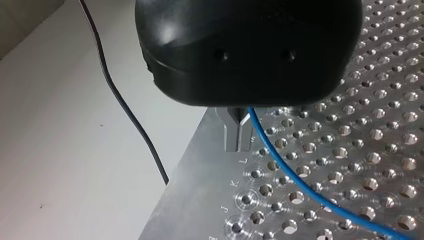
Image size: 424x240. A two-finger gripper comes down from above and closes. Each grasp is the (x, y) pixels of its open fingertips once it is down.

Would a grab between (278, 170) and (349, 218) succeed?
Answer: No

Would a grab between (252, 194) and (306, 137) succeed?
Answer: Yes

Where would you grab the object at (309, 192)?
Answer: [[297, 210], [323, 177]]

